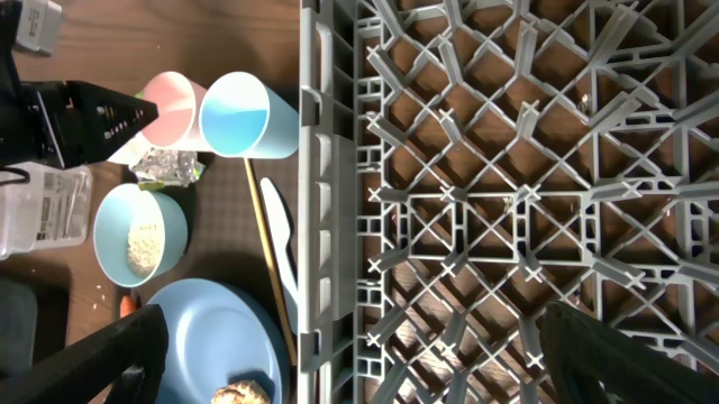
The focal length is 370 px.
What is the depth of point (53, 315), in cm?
51.1
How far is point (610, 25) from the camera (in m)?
0.234
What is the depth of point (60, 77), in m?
0.556
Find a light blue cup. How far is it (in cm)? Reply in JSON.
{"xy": [130, 203], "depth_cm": 44.5}
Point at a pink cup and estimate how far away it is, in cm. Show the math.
Location: (173, 91)
Endpoints: (176, 150), (178, 72)
Apparent size = sqrt((178 - 176)^2 + (150 - 72)^2) = 78 px
Real size: about 7.4 cm
Distance from the camera = focal length * real size / apparent size = 370 * 7.4 / 78 = 35.1 cm
